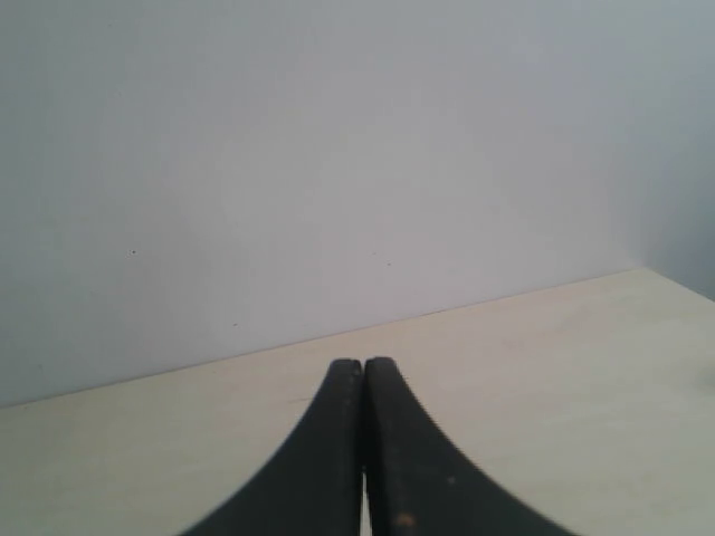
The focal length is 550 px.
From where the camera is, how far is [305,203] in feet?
2.152

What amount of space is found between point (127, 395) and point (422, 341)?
0.344 meters

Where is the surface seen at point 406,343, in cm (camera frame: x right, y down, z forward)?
(5.8, 11.3, 63.9)

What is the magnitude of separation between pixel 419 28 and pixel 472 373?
38.4cm

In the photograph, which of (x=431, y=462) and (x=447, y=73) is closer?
(x=431, y=462)

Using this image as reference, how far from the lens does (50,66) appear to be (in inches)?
23.02

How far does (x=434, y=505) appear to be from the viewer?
0.066 metres

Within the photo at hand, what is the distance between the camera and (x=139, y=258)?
25.43 inches

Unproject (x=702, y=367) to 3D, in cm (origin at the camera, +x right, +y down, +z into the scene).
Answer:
(30.6, 10.8, 49.2)

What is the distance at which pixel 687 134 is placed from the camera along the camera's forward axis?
0.706 metres

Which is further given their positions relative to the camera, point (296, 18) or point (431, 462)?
point (296, 18)

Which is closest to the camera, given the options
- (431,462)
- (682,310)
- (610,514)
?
(431,462)

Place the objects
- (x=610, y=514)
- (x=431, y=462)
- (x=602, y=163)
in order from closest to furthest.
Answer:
(x=431, y=462)
(x=610, y=514)
(x=602, y=163)

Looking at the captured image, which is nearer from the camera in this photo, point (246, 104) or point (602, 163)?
point (246, 104)

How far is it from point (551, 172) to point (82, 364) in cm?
61.8

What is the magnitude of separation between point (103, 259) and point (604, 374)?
0.546 metres

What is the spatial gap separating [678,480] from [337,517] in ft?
1.309

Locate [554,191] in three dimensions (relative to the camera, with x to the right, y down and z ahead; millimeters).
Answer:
(251, -69, 699)

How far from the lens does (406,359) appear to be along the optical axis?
1.976 ft

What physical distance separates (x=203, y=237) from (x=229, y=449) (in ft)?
0.833

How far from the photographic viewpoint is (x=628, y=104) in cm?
68.5

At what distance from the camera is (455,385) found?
532mm

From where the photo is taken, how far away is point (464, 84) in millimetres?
648
